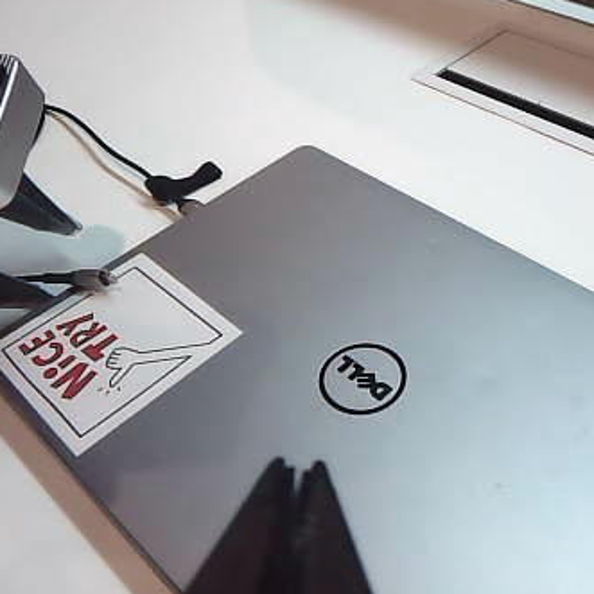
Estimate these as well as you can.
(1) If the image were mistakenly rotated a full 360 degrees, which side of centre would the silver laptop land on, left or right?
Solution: right
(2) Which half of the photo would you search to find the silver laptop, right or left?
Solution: right
